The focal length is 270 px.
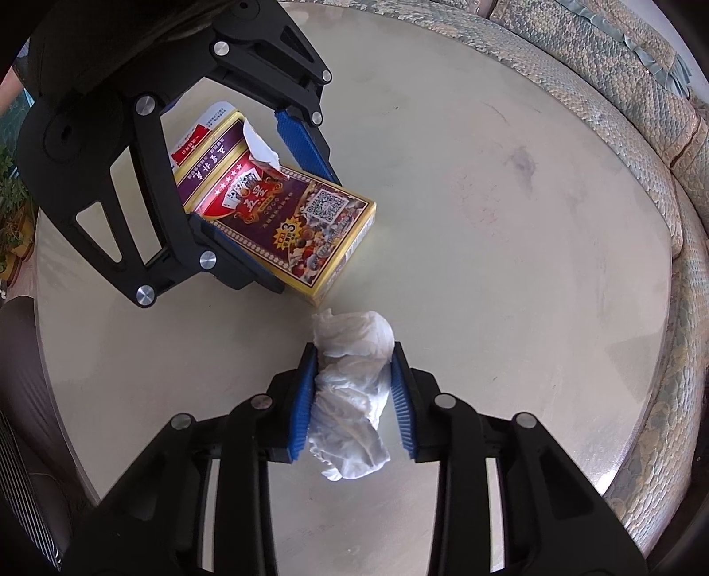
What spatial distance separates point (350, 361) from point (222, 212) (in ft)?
0.34

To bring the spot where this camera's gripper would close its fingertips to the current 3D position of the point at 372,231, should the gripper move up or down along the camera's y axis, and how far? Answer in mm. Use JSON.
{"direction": "up", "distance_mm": 67}

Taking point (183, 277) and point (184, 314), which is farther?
point (184, 314)

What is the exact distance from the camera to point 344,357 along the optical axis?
0.10 metres

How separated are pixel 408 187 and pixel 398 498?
18.0 cm

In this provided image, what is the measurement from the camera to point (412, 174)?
0.552ft

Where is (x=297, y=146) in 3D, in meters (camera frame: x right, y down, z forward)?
(-0.030, -0.072, 0.127)

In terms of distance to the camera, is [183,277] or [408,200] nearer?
[183,277]

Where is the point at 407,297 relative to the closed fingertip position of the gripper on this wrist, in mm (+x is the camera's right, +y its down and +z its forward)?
(26, -30, 11)

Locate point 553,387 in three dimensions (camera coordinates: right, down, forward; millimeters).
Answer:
(119, 61, 123)

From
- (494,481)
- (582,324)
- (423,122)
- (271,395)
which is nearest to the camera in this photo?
(271,395)

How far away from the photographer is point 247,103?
19.9cm

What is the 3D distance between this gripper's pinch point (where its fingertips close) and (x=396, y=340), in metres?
0.02

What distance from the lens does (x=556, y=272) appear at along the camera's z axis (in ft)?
0.48

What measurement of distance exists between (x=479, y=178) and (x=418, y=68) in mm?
177

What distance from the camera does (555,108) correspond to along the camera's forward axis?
0.23 metres

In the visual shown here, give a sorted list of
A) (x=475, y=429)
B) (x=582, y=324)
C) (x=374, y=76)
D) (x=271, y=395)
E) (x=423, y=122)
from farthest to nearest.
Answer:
(x=374, y=76), (x=423, y=122), (x=582, y=324), (x=271, y=395), (x=475, y=429)

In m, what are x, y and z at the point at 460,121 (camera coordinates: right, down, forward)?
(0.092, -0.143, 0.194)

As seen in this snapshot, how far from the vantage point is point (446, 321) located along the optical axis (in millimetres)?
136

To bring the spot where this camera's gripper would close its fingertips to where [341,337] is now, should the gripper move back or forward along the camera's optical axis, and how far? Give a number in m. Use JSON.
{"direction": "back", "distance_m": 0.029}

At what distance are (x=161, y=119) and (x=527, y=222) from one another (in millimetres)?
362

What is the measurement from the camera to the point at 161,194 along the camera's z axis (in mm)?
69

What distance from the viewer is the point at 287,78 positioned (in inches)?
3.72

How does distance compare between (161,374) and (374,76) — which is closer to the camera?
(161,374)

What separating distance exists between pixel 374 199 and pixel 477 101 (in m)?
0.18

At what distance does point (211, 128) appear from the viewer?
0.355ft
